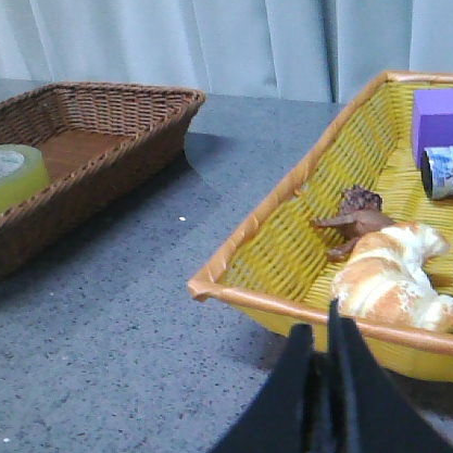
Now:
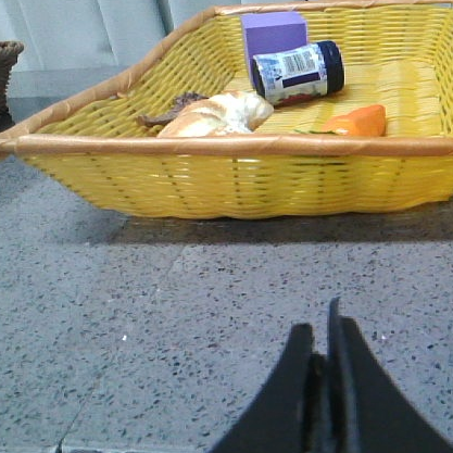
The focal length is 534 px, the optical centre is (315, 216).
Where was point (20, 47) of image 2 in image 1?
[202, 99]
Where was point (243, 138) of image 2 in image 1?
[434, 337]
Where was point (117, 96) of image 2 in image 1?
[295, 194]
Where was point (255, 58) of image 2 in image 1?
[427, 151]
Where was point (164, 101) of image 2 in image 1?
[333, 190]
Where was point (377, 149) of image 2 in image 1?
out of view
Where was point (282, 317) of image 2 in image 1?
out of view
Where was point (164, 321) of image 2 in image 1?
out of view
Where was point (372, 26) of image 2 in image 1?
out of view
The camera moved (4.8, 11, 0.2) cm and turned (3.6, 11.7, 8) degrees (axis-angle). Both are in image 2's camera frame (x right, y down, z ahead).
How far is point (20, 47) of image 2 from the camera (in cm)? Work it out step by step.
Match in image 1: (202, 99)
Lens distortion: small
With the camera's turn undone = (202, 99) rotated by (-3.6, -11.7, -8) degrees = (69, 152)
Parallax in y = 152 - 47 = 105 px
Pixels from centre = 152 - 216 = -64 px
Depth = (focal length * move down - pixels from centre * move ahead) / parallax = (534 * 11 - (-64) * 0.2) / 105 = (5874 - (-12.8)) / 105 = 5886.8 / 105 = 56.1 cm
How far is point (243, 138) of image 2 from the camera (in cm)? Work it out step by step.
Match in image 1: (434, 337)
Lens distortion: small
With the camera's turn undone = (434, 337) rotated by (-3.6, -11.7, -8) degrees = (342, 359)
Parallax in y = 359 - 138 = 221 px
Pixels from centre = 359 - 216 = 143 px
Depth = (focal length * move down - pixels from centre * move ahead) / parallax = (534 * 11 - 143 * 0.2) / 221 = (5874 - 28.6) / 221 = 5845.4 / 221 = 26.4 cm
